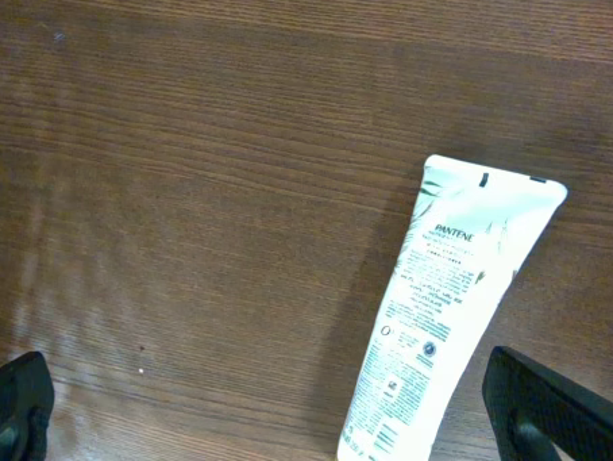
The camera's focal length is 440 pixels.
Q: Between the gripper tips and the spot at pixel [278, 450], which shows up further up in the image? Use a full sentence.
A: In the image, the gripper tips appear further up.
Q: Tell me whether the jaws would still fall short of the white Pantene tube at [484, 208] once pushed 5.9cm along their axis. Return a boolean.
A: true
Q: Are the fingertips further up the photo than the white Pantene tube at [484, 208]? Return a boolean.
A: False.
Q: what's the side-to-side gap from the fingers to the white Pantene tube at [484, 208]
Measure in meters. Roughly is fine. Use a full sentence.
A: The left/right gap between the gripper fingers and the white Pantene tube at [484, 208] measures 0.11m right.
